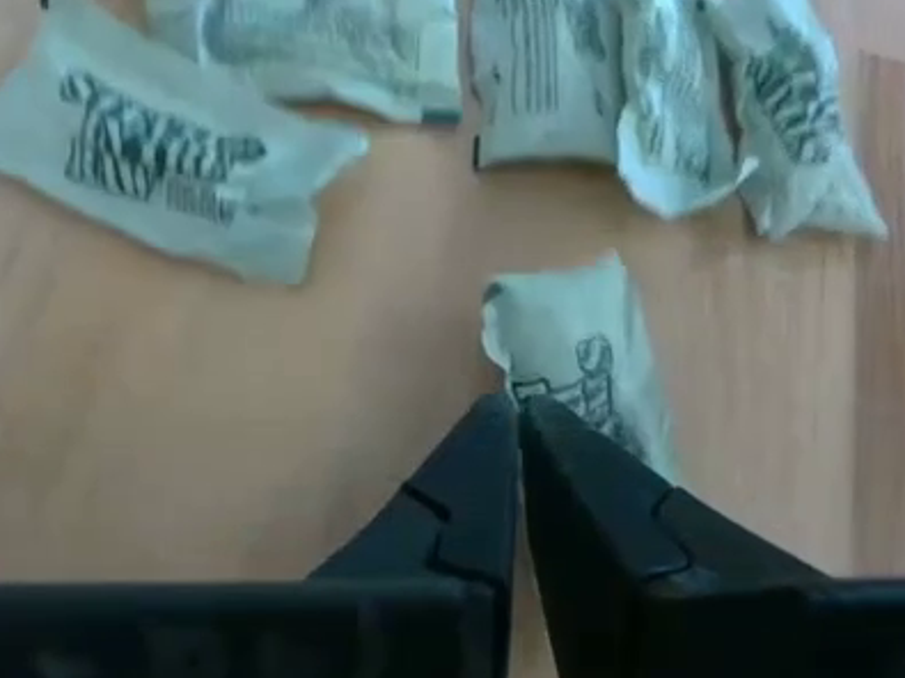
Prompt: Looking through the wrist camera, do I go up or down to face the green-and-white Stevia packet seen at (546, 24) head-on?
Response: Up

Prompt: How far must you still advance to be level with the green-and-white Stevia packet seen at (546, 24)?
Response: 4.3 cm

